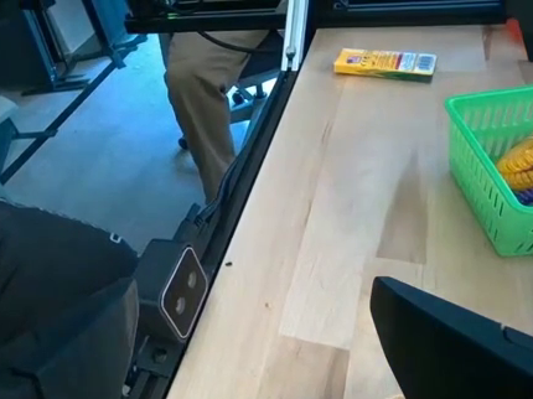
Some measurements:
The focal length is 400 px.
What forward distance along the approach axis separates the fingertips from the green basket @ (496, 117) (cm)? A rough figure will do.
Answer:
About 19 cm
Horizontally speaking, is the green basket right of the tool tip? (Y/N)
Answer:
Y
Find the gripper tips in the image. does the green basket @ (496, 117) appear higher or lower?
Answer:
Higher
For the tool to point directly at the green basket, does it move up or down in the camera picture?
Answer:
Up
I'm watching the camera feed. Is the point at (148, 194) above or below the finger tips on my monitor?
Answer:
Above
